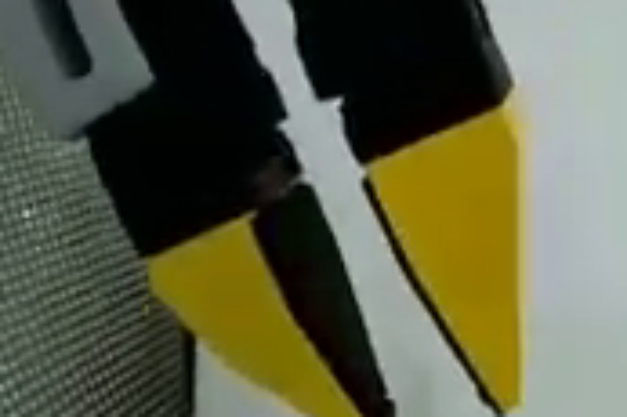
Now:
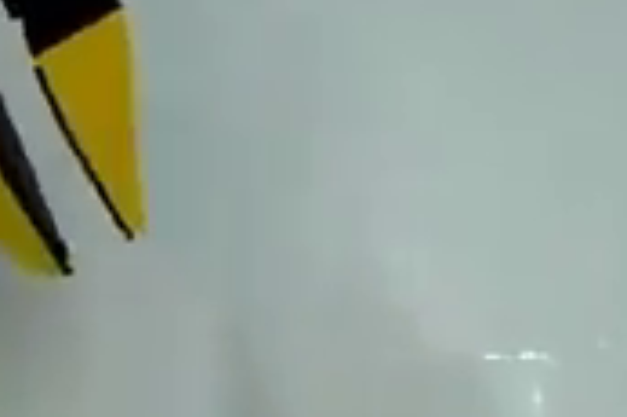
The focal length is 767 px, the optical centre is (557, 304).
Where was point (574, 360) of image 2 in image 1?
out of view
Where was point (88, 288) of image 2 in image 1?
hidden
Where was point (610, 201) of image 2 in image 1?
out of view
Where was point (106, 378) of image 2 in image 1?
hidden
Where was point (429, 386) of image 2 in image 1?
out of view
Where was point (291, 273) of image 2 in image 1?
out of view
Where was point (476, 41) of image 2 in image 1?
out of view
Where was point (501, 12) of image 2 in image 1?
out of view
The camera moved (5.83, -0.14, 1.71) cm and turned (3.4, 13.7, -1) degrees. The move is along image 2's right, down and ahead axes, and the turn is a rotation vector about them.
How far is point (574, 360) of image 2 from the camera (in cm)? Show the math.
Match in image 1: out of view, so can't triangulate
Estimated depth ≈ 23.5 cm
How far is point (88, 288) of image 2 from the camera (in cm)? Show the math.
Match in image 1: hidden, so can't triangulate
Estimated depth ≈ 19.9 cm
